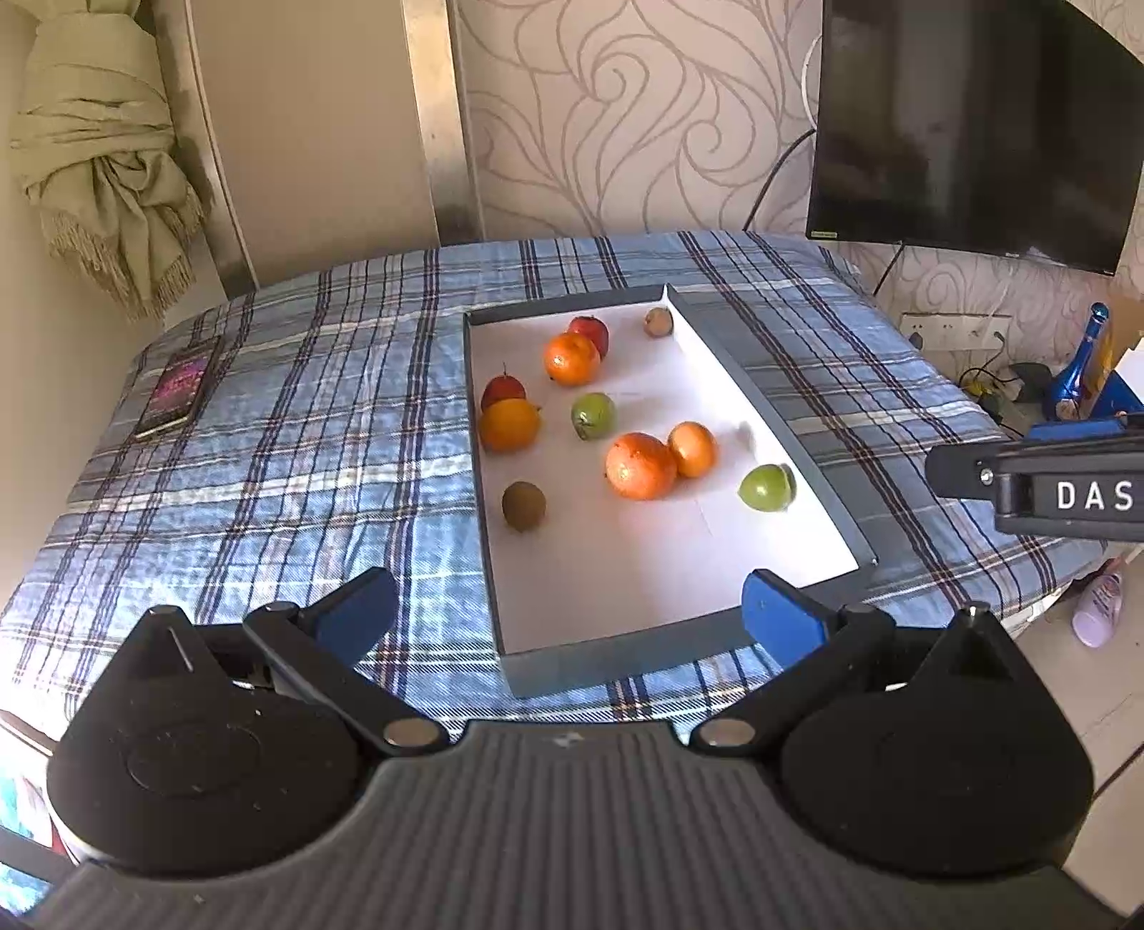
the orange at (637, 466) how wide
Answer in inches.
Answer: 1.5 in.
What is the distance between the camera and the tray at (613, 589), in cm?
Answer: 26.1 cm.
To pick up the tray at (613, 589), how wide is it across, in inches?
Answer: 7.3 in.
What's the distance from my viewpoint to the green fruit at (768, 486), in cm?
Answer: 27.6 cm.
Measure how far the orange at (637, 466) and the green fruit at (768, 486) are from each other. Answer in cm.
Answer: 7.3 cm.
